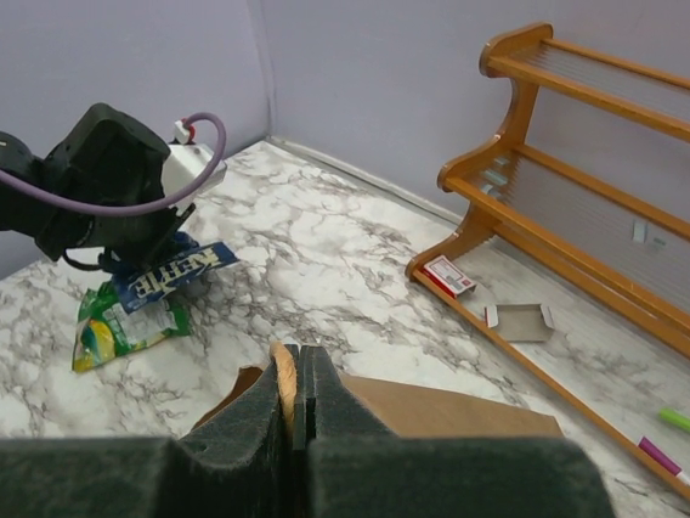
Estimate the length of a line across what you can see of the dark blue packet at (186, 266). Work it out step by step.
Real size ~ 14.6 cm
Edges: (118, 295), (228, 249)
Apparent size = sqrt((228 - 118)**2 + (295 - 249)**2) = 119 px
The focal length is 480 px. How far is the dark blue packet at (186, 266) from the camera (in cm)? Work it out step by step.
Distance from the camera = focal length * real size / apparent size = 480 * 14.6 / 119 = 58.9 cm
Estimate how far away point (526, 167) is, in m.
0.629
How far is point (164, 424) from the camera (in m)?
0.553
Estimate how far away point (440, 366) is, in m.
0.587
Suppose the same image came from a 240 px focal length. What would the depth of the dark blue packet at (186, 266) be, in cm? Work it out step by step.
Distance from the camera = focal length * real size / apparent size = 240 * 14.6 / 119 = 29.4 cm
